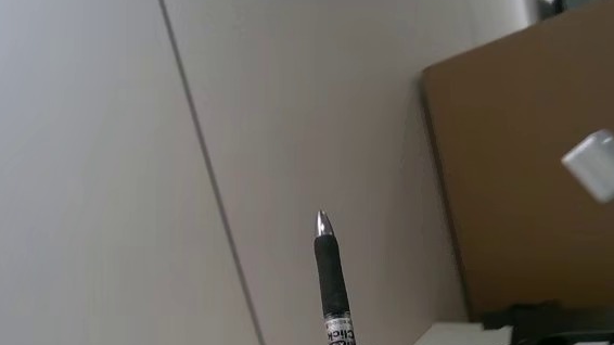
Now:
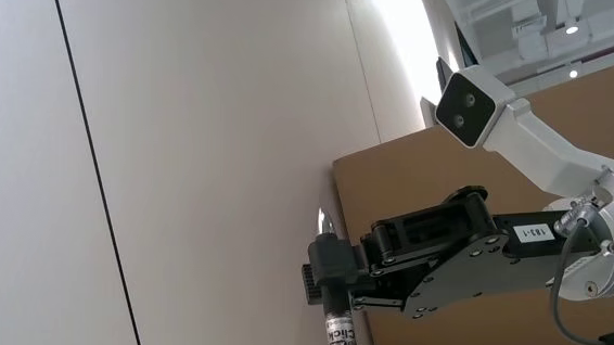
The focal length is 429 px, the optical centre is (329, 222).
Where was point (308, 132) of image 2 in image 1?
[395, 38]
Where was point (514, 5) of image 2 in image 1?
out of view
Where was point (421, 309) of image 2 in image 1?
moved
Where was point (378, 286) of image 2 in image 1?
moved
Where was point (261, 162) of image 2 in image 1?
[347, 74]
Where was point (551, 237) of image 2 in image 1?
moved
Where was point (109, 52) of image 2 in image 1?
out of view
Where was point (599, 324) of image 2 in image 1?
out of view
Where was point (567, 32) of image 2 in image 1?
out of view
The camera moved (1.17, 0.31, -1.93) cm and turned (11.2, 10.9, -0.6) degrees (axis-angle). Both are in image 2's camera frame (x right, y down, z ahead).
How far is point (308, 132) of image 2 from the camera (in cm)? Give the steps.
Match in image 1: (395, 38)
Lens distortion: small
With the camera's turn undone = (395, 38) rotated by (-11.2, -10.9, 0.6) degrees = (313, 133)
Disparity in x = 313 - 308 = 5 px, too small to triangulate
Depth by eye ≈ 92.5 cm
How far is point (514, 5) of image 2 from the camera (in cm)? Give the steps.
Match in image 1: out of view, so can't triangulate
Depth by eye ≈ 297.1 cm
